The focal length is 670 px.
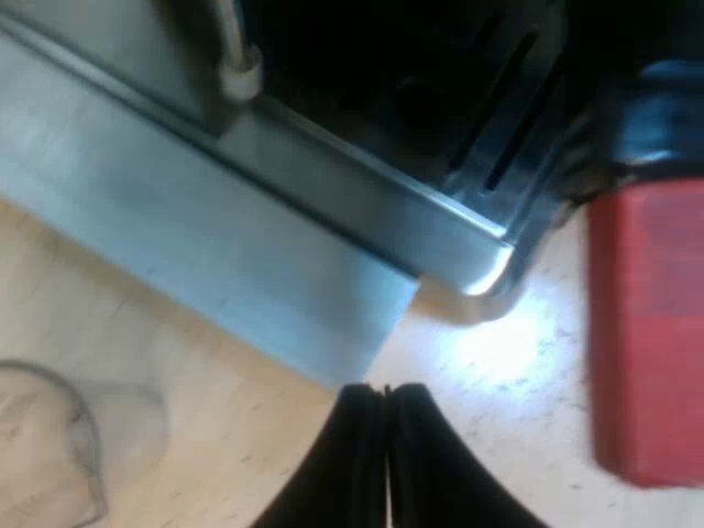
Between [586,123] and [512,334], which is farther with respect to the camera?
[512,334]

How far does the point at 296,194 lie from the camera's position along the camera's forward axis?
0.246 m

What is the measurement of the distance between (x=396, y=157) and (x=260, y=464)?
0.138 meters

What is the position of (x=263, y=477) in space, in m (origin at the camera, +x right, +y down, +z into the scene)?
(-0.040, 0.082, 0.278)

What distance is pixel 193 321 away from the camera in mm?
286

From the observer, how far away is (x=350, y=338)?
239 mm

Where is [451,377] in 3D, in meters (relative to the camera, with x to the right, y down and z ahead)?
(0.039, 0.042, 0.290)

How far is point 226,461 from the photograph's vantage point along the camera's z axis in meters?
0.278

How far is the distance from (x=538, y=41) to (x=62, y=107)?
0.177 metres

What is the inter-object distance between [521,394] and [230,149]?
0.526 feet

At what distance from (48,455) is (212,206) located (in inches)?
4.99

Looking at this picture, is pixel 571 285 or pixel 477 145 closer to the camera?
pixel 477 145

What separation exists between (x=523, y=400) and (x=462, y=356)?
32mm

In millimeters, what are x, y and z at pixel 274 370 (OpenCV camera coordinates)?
(-37, 38, 285)

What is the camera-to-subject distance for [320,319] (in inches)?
9.43

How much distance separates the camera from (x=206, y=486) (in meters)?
0.276

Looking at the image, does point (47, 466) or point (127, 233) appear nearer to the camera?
point (127, 233)

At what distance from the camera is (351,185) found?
246mm

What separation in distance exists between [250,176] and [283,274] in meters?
0.039

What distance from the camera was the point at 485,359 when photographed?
0.960 ft

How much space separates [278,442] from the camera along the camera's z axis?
281 mm
